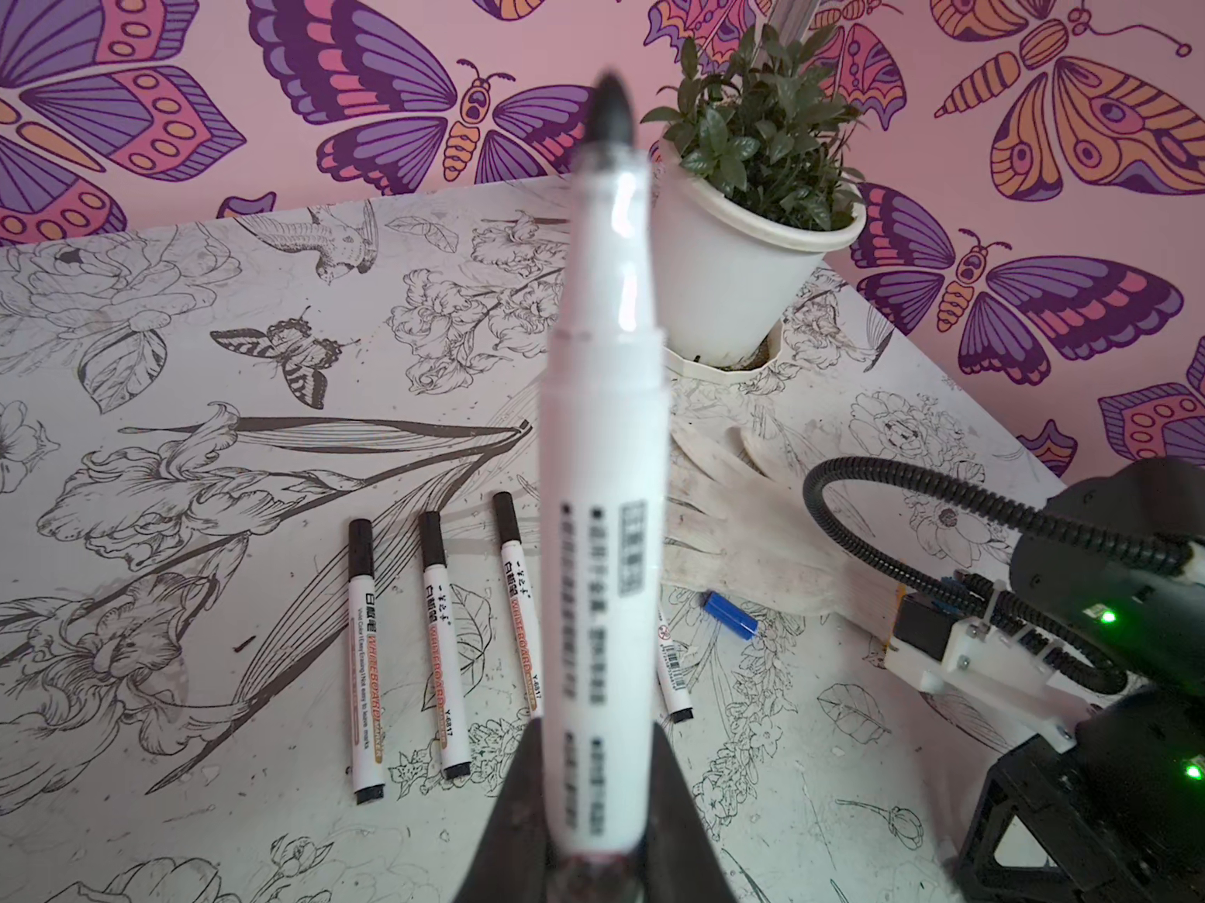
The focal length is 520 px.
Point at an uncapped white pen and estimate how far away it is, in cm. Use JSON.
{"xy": [606, 450], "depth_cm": 4.8}
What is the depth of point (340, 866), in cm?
23.4
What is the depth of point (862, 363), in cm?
53.7
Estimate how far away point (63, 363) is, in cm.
32.4
